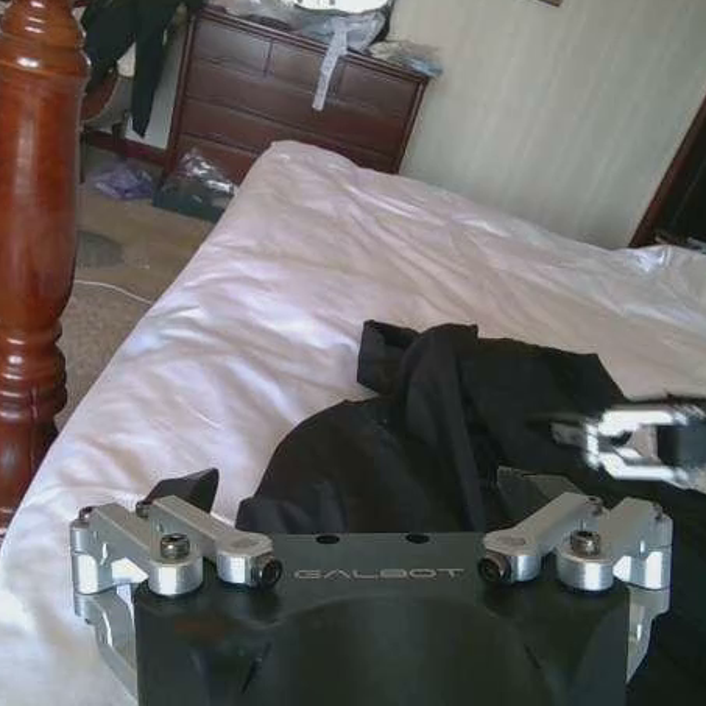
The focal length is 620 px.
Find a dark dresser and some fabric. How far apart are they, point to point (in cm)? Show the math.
Dark dresser: at (250, 74), depth: about 290.5 cm
Fabric: at (326, 245), depth: about 96.3 cm
Difference across the image: about 117.5 cm
Depth difference = 290.5 - 96.3 = 194.2 cm
Straight-line distance = sqrt(difference across the image^2 + depth difference^2) = sqrt(117.5^2 + 194.2^2) = 227.0 cm
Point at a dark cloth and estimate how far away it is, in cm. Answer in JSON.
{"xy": [128, 13], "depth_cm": 249.2}
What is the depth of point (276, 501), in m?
0.37
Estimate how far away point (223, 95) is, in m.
2.95
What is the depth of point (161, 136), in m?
3.26
